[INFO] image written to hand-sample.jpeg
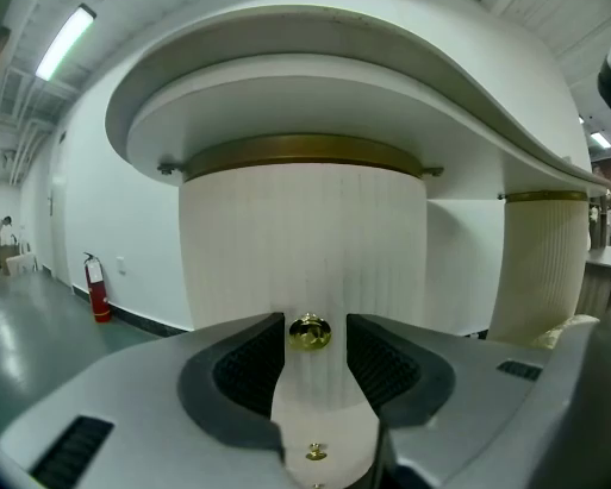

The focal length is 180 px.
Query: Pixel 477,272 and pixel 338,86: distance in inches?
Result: Straight line: 36.0 inches.
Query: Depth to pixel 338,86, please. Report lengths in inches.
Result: About 3.5 inches.
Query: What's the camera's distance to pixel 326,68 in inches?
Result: 2.6 inches.
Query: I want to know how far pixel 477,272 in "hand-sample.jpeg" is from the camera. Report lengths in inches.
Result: It's about 23.2 inches away.
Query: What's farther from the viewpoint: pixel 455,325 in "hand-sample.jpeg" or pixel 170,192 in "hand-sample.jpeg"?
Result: It would be pixel 170,192 in "hand-sample.jpeg".
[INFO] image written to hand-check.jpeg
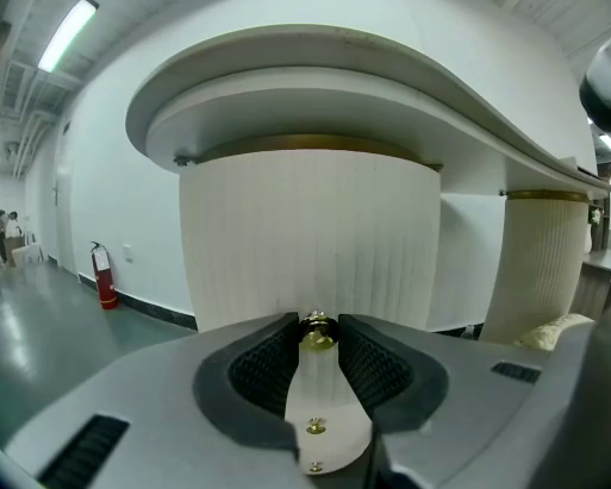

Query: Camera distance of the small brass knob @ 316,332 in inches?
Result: It's roughly 4.2 inches from the lens.
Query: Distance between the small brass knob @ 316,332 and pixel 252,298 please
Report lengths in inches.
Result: Somewhere around 2.0 inches.
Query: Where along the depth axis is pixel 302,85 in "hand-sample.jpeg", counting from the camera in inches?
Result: It's about 3.6 inches away.
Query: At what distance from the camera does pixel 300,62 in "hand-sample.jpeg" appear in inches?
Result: 2.5 inches.
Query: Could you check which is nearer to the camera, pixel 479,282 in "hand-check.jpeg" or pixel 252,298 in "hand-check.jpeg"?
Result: Pixel 252,298 in "hand-check.jpeg", it seems.
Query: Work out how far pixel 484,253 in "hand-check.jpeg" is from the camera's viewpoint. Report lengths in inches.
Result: Approximately 23.3 inches.
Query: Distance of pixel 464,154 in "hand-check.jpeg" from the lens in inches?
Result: Around 5.7 inches.
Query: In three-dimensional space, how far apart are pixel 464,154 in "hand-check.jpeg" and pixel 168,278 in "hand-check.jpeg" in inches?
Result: About 48.5 inches apart.
